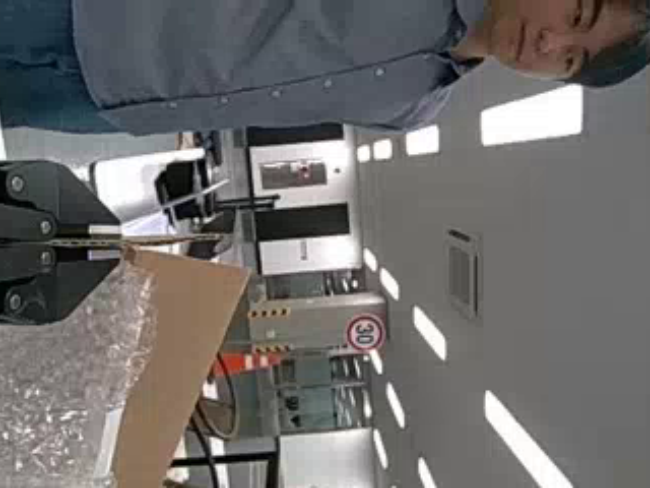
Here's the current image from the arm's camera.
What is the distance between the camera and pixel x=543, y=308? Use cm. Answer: Approximately 301.8 cm
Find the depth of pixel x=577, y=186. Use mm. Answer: Approximately 2537 mm
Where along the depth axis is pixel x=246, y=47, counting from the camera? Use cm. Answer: Approximately 64.8 cm
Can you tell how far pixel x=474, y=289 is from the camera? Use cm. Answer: Approximately 407.5 cm
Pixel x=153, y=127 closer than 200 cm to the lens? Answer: Yes
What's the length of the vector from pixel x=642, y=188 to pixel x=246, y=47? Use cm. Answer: Approximately 212.1 cm
